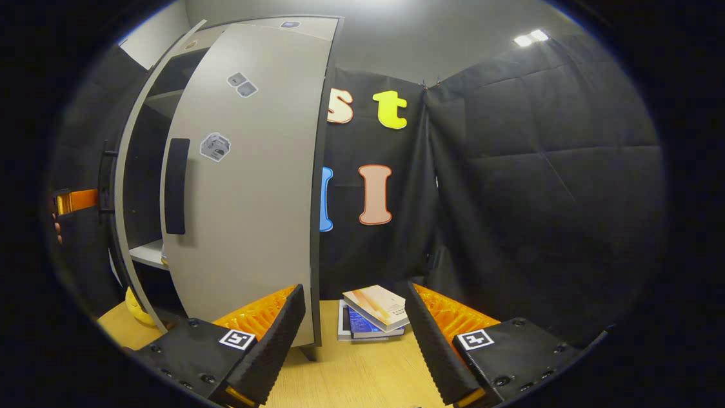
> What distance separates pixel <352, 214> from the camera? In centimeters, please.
It's about 89.6 cm away.
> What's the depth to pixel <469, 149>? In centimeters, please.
73.7 cm, roughly.
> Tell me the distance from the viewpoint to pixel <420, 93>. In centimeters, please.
It's 102.0 cm away.
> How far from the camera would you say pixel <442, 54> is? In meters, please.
0.904 m, roughly.
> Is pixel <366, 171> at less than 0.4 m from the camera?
No.
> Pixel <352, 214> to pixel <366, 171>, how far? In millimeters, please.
Close to 229 mm.
